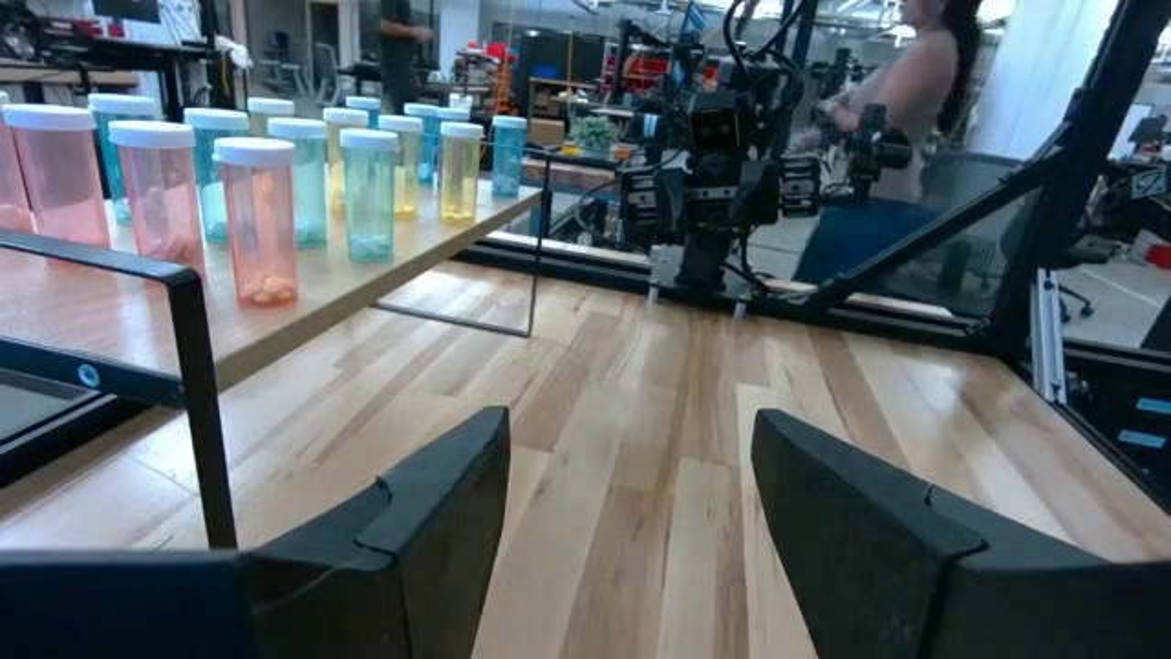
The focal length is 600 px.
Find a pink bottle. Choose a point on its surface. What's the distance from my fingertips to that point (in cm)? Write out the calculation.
Where the fingertips would meet: pixel (644, 438), depth ~ 11.0 cm
Pink bottle: pixel (253, 158), depth ~ 20.5 cm
Ahead = object depth - fingertip depth = 20.5 - 11.0 = 9.5 cm
Right of the fingertips ~ -12.7 cm
Down from the fingertips ~ -8.0 cm
Straight-line distance = sqrt(ahead**2 + right**2 + down**2) = sqrt(9.5**2 + (-12.7)**2 + (-8.0)**2) = 17.8 cm
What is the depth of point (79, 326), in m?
0.191
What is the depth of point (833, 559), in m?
0.080
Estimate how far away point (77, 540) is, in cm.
29.1
